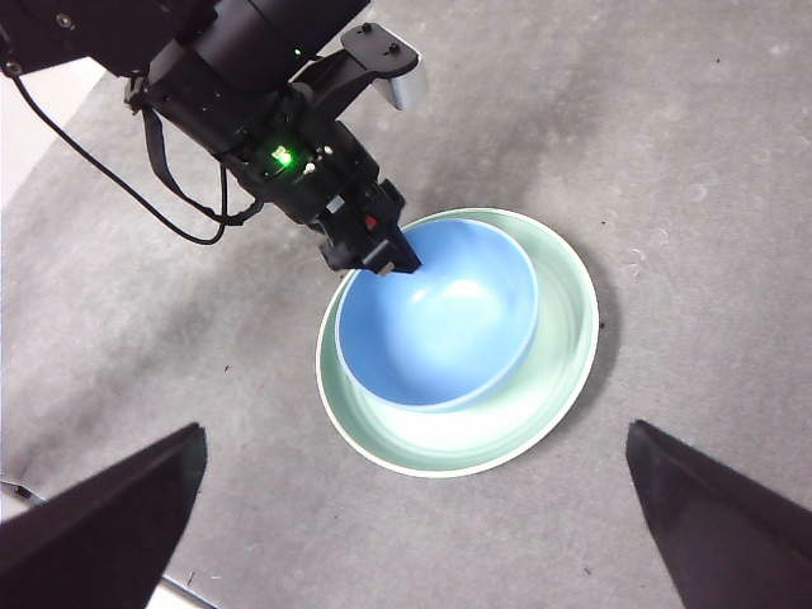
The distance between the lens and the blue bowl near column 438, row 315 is 16in.
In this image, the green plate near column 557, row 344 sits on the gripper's right.
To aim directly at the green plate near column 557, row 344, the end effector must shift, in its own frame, down.
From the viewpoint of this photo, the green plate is 15in away.
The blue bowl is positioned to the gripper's right.
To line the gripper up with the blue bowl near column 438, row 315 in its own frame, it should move 1in right and 3in down.
